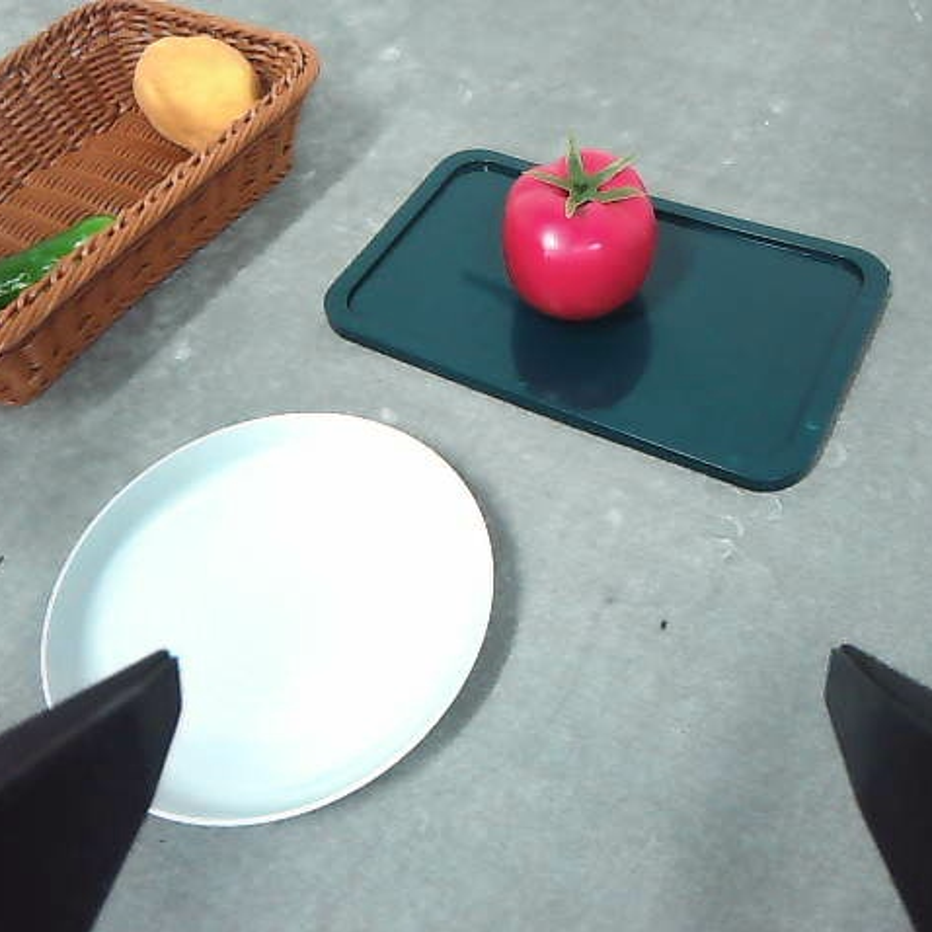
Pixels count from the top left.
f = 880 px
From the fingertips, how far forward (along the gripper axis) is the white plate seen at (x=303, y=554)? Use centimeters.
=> 24.3 cm
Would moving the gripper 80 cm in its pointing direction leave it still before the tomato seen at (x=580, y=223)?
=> no
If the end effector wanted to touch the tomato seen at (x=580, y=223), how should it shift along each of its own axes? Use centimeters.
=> right 3.5 cm, up 2.9 cm, forward 31.6 cm
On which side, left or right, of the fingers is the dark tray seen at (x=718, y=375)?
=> right
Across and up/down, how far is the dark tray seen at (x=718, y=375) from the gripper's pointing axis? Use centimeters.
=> right 10.5 cm, down 4.2 cm
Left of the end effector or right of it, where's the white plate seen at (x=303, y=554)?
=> left
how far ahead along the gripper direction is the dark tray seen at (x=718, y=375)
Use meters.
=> 0.312 m
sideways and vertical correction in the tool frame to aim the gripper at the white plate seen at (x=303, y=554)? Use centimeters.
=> left 8.9 cm, down 10.5 cm
